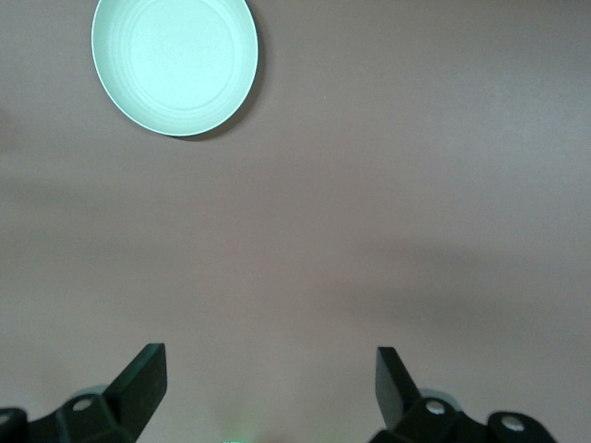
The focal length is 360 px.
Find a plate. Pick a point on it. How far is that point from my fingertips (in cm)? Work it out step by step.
Where the fingertips would meet: pixel (274, 353), depth ~ 16.4 cm
Plate: pixel (175, 60), depth ~ 50.3 cm
Ahead = object depth - fingertip depth = 50.3 - 16.4 = 33.9 cm
Right of the fingertips ~ -16.2 cm
Down from the fingertips ~ -29.0 cm
Distance = sqrt(ahead**2 + right**2 + down**2) = sqrt(33.9**2 + (-16.2)**2 + (-29.0)**2) = 47.5 cm
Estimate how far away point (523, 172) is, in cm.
52.3
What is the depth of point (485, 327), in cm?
57.5
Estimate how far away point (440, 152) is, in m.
0.521
